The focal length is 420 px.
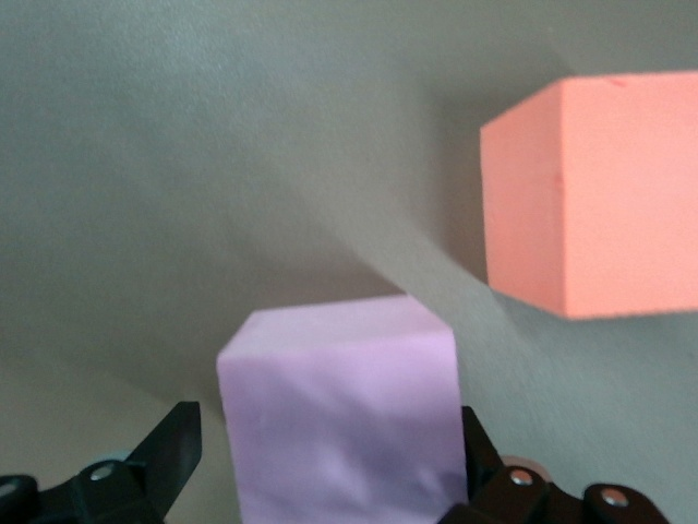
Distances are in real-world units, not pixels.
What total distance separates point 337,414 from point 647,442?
0.506 ft

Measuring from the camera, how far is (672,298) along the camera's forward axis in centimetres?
11.0

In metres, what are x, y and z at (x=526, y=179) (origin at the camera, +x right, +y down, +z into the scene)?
(0.053, -0.027, 0.128)

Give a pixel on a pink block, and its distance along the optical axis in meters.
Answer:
(343,415), 0.109 meters

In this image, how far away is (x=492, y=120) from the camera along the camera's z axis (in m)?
0.164

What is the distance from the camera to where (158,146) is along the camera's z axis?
0.519 feet

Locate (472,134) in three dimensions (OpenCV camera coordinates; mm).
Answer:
(47, -51, 164)

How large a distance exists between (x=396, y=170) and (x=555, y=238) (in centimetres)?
7.0

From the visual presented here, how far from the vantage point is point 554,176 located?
11.1 centimetres

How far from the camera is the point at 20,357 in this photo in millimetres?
163

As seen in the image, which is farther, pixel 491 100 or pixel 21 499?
pixel 491 100

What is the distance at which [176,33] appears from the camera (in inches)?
6.10

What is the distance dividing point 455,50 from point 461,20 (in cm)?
1.2

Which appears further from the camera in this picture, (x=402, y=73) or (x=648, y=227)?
(x=402, y=73)

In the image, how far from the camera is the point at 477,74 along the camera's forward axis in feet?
0.532

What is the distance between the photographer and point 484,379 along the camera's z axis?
0.571ft

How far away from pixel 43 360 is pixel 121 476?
0.089 meters

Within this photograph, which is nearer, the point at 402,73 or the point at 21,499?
the point at 21,499
